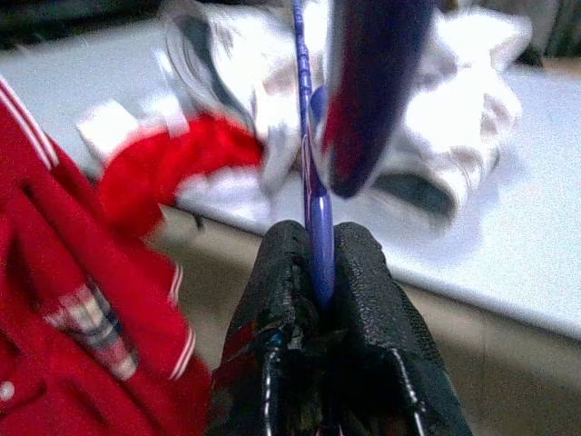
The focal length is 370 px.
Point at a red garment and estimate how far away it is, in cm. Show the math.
Position in the image: (142, 179)
Edge pixels: (104, 209), (238, 127)
Apparent size = sqrt((238 - 104)^2 + (209 - 127)^2) = 157 px
True size ≈ 13.2 cm
Distance from the camera = focal length * true size / apparent size = 370 * 13.2 / 157 = 31.1 cm
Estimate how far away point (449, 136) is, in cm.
25.7
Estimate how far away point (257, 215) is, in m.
0.294
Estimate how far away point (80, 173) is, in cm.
26.3
